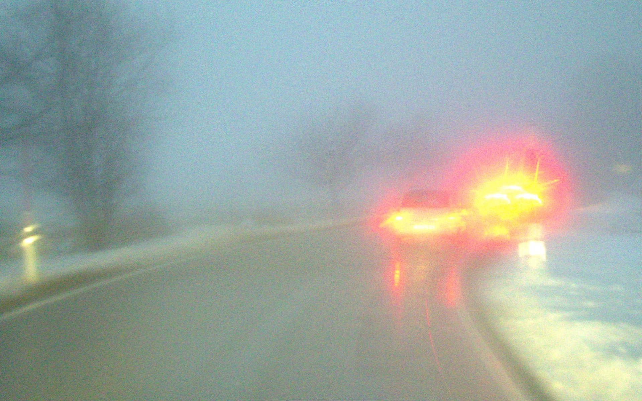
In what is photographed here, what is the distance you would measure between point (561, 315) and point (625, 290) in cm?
379

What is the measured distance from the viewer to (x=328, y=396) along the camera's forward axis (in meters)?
8.03

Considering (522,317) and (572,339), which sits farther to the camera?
(522,317)

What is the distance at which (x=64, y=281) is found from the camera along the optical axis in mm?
16317

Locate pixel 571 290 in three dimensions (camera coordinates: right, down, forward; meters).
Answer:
(3.34, 1.23, 15.10)

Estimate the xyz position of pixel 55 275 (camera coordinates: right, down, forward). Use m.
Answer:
(-3.88, 1.16, 16.85)

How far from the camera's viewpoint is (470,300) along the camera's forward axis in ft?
49.6

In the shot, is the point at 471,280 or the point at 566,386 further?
the point at 471,280

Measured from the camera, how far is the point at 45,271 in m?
16.2

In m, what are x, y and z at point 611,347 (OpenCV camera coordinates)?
(2.43, 1.25, 9.50)

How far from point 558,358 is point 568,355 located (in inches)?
13.1

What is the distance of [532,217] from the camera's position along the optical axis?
15.5 meters

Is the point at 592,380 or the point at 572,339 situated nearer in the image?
the point at 592,380

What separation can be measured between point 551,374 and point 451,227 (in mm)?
17076

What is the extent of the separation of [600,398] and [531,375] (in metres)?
1.26

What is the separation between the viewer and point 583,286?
1494 cm

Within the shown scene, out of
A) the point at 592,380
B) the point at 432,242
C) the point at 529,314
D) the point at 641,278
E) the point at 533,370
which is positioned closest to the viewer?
the point at 592,380

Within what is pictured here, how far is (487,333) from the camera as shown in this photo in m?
11.8

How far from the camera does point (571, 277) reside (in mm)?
16388

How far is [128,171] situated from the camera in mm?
27307

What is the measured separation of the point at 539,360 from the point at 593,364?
1028 millimetres

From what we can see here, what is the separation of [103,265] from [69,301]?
15.3 ft

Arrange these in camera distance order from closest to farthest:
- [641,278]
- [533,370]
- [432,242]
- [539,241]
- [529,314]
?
[533,370] < [529,314] < [539,241] < [641,278] < [432,242]
